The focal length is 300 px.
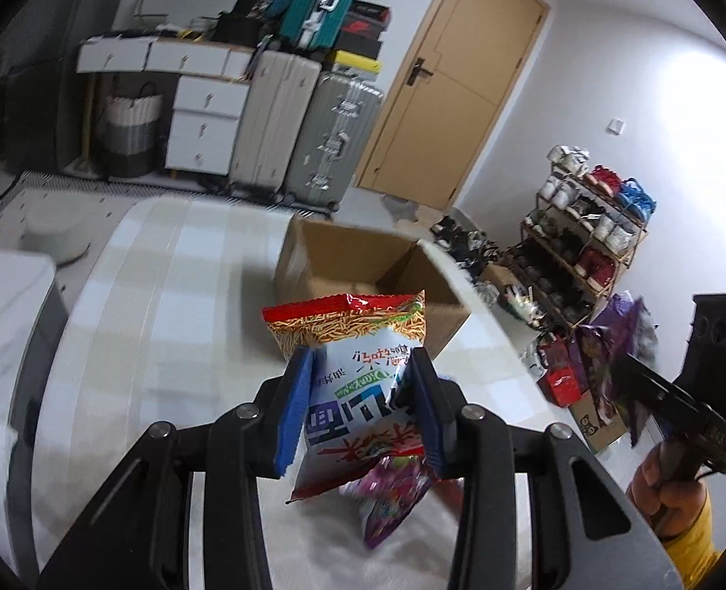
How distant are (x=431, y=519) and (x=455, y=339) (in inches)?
13.24

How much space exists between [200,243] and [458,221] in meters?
2.988

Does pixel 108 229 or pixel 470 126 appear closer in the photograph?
pixel 108 229

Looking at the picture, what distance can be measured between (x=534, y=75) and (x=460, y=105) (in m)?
1.033

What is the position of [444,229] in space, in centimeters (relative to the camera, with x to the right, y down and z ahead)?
(71.9, -56.9, 253.6)

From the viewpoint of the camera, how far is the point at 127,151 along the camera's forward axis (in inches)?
50.35

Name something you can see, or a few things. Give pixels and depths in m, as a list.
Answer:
- open box (369, 272): 0.543 m
- purple bag (394, 498): 0.229 m
- table (173, 282): 0.382 m
- red noodle-snack bag (354, 361): 0.114 m

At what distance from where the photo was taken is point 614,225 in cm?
139.3

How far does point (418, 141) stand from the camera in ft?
8.001

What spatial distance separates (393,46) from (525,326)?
2.175m

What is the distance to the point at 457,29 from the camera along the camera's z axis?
169.7 cm

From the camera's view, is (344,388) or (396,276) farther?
(396,276)

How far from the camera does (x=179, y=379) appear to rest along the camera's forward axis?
0.944 ft

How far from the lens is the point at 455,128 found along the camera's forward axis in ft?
7.959

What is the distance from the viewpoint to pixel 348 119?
1.495 m

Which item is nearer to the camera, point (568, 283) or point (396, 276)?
point (396, 276)

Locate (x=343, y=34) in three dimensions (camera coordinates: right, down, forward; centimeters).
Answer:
(-11.3, -149.6, 124.8)

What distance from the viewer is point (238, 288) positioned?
16.98 inches
